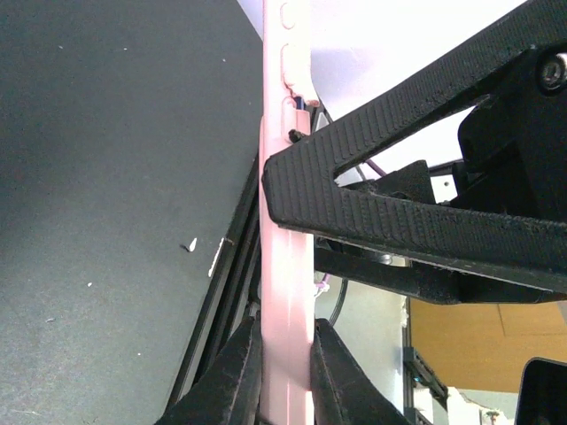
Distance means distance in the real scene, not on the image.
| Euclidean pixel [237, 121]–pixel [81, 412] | 30.6 centimetres |
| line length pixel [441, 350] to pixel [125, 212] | 311.3 centimetres |
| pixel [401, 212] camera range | 7.0 centimetres |
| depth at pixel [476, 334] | 275.3 centimetres |
